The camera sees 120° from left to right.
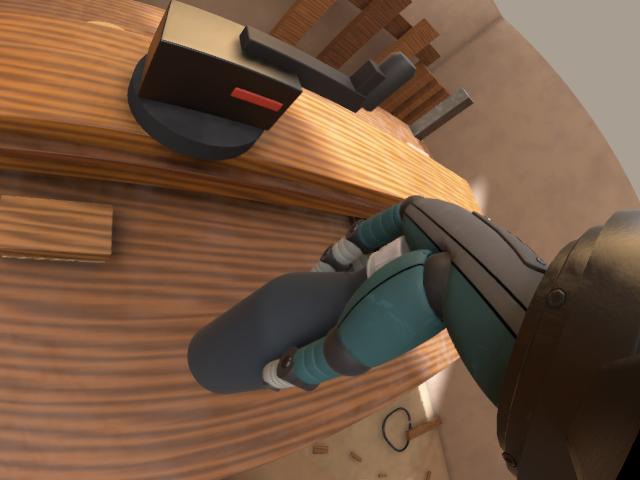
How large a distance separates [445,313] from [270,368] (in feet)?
0.27

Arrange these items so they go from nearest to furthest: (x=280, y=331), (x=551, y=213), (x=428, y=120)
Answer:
1. (x=280, y=331)
2. (x=428, y=120)
3. (x=551, y=213)

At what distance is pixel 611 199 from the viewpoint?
110.0cm

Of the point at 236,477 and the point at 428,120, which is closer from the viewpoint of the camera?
the point at 236,477

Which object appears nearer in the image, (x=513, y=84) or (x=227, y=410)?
(x=227, y=410)

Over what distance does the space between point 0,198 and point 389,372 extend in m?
0.64

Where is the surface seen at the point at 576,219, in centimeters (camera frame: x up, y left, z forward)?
(11.2, -140.1, 126.0)

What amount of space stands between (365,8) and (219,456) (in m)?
1.66

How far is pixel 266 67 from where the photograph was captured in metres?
0.28

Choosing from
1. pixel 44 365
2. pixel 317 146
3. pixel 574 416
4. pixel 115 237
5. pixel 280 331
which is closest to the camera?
pixel 574 416

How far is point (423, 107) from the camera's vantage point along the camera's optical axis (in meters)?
1.78

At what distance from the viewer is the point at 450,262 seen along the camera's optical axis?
0.07m

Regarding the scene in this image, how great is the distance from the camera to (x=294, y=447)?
0.33 m

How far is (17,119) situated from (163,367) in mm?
299

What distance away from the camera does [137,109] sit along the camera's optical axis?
25.4 centimetres

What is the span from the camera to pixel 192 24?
0.759 ft

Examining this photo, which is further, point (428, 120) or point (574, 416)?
point (428, 120)

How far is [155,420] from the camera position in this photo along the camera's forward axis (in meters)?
0.25

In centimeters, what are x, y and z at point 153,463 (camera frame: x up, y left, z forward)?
(-22.9, 17.1, 22.3)

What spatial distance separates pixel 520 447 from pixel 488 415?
2.10 m

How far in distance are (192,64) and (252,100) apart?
0.257 ft

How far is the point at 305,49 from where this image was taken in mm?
1622

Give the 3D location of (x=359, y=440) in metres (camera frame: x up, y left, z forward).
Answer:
(-1.036, -0.204, 1.341)
